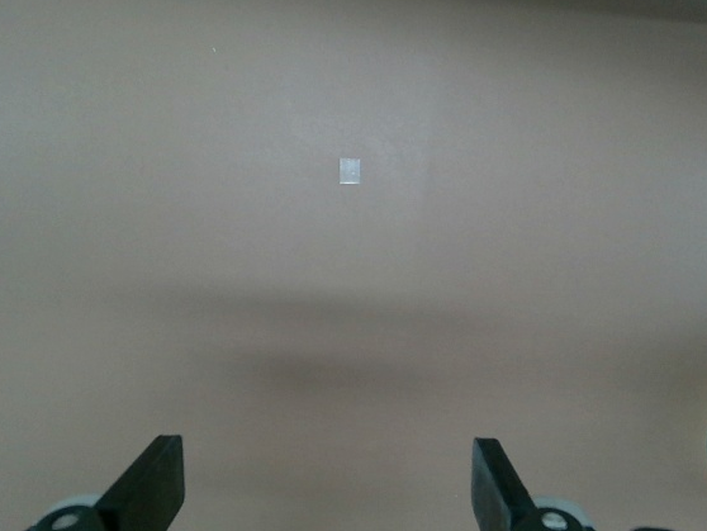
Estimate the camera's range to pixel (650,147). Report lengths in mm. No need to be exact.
588 millimetres
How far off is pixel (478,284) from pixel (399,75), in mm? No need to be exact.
268 millimetres
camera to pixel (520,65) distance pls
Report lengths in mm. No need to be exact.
573 millimetres
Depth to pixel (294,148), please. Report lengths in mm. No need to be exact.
581 millimetres
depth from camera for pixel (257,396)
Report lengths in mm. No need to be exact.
619 millimetres
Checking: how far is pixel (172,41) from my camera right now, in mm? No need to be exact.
563 millimetres
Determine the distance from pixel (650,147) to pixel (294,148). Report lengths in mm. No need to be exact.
432 millimetres
